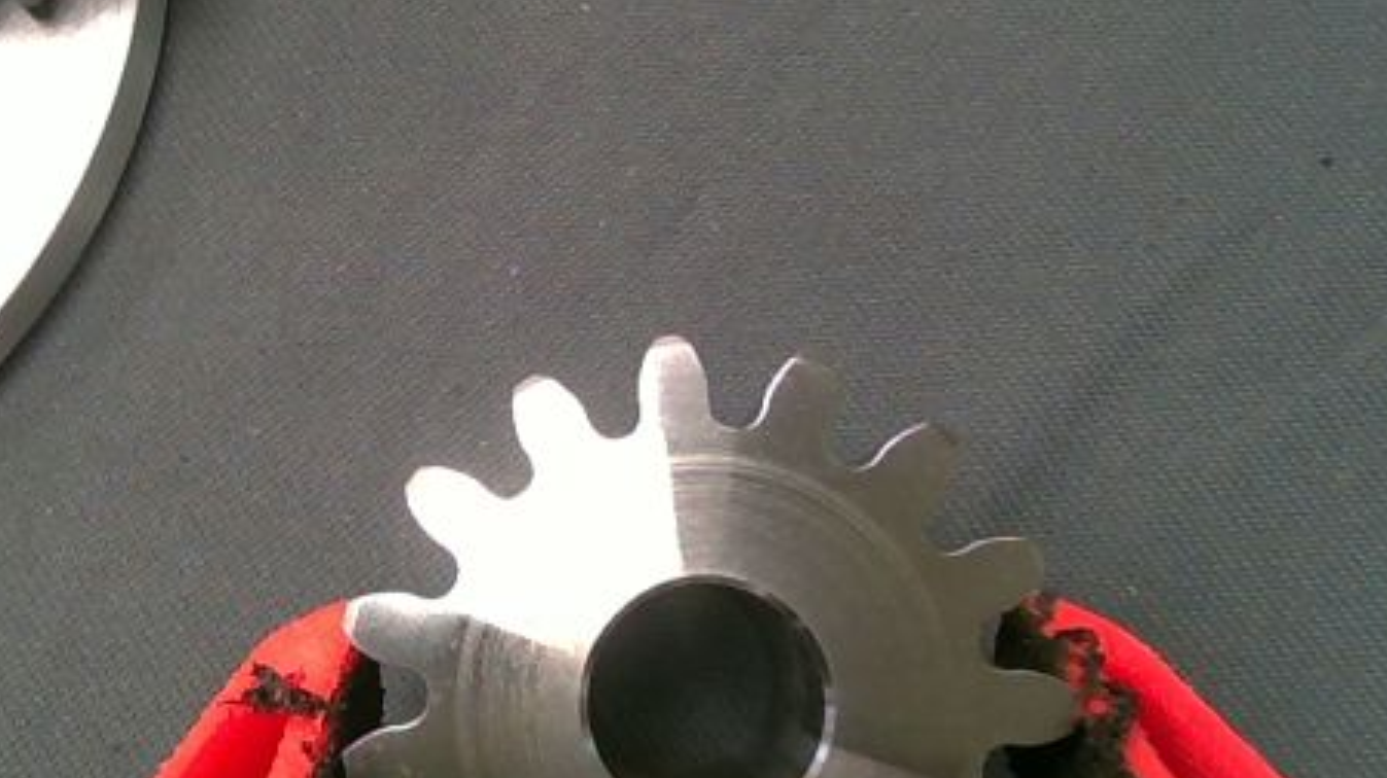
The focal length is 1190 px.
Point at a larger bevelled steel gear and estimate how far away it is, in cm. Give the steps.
Position in the image: (668, 551)
Opposite edges: (428, 706), (1071, 720)
Size in pixels = √((1071 - 428)² + (720 - 706)²) = 643 px
Physical size ≈ 4.1 cm
Depth = focal length × physical size / size in pixels = 1190 × 4.1 / 643 = 7.6 cm
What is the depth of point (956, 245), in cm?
12.8
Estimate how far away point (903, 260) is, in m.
0.128
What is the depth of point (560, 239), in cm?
12.8
